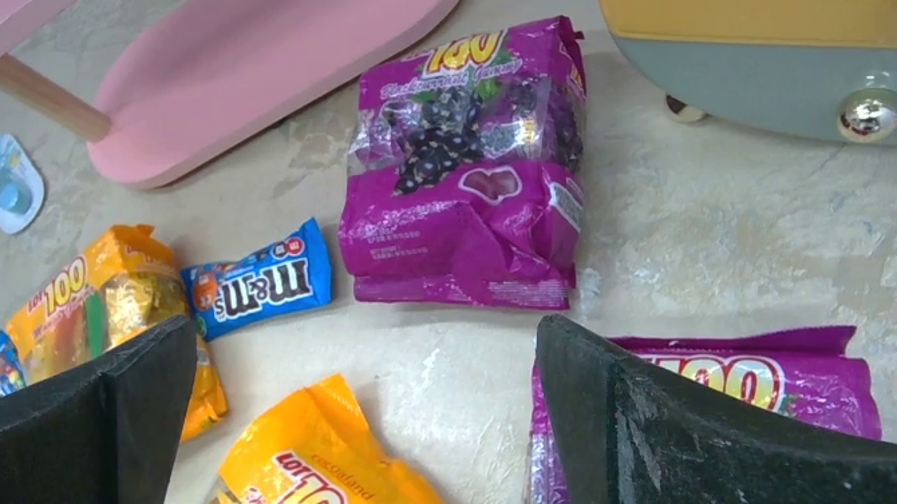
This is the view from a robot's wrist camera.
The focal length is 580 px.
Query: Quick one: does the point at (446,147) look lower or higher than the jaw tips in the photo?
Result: higher
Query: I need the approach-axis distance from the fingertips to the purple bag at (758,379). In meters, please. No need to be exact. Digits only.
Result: 0.03
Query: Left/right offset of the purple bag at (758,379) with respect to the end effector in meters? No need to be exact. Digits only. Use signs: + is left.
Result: -0.16
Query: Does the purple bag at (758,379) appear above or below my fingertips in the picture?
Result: below
